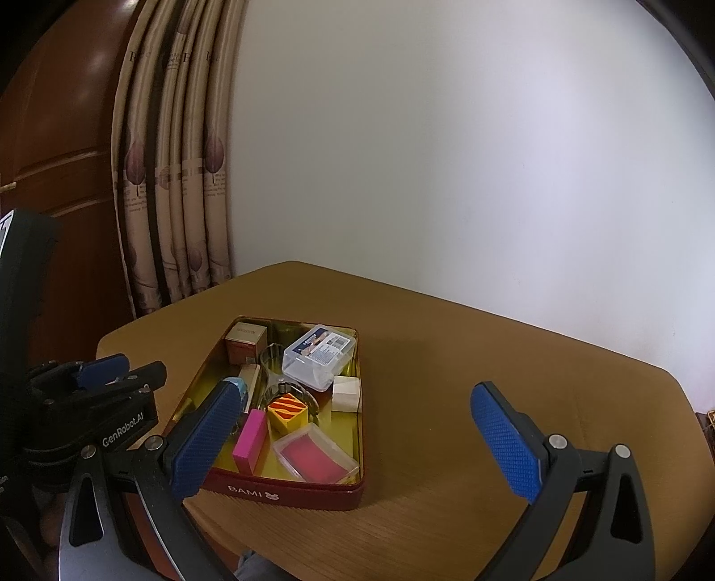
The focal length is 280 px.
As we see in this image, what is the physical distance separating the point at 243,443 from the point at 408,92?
680mm

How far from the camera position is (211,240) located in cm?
84.2

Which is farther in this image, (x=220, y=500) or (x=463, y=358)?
(x=463, y=358)

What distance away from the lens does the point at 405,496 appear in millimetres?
210

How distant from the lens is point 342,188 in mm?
648

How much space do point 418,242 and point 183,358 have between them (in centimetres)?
52.5

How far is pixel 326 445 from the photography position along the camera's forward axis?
23.4cm

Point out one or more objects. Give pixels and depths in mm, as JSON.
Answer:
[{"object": "table", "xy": [447, 357], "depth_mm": 425}, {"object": "tin", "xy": [286, 489], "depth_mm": 165}]

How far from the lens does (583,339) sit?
48.2 cm

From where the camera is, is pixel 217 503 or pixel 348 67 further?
pixel 348 67

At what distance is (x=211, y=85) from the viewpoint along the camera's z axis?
61.0 cm

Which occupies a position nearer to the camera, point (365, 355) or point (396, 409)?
point (396, 409)

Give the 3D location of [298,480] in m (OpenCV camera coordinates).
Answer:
(-0.052, 0.157, 0.204)

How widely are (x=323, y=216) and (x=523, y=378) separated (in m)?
0.594

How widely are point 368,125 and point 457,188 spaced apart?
0.253 m

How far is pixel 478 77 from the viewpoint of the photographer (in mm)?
393

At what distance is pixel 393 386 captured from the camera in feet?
1.166

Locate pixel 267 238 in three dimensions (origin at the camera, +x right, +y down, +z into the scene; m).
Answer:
(-0.285, -0.199, 0.828)
